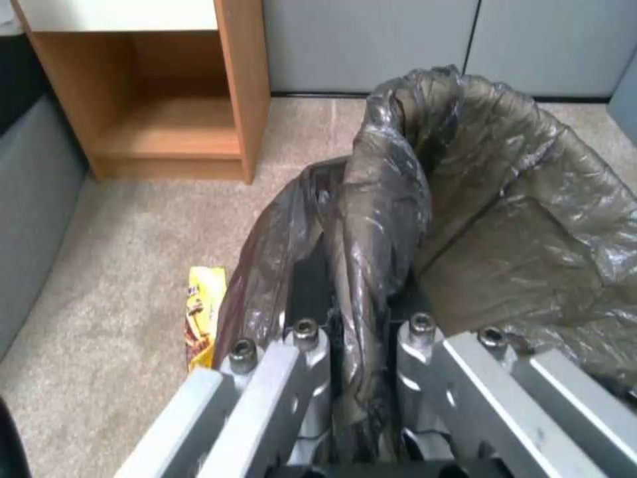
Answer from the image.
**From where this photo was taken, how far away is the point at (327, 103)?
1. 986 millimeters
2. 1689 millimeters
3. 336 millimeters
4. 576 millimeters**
1

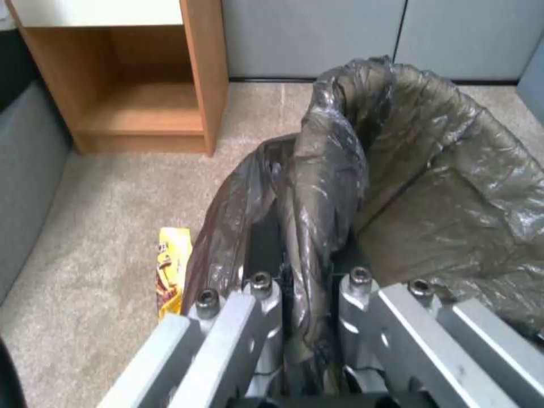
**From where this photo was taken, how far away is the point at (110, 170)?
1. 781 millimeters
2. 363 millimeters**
1

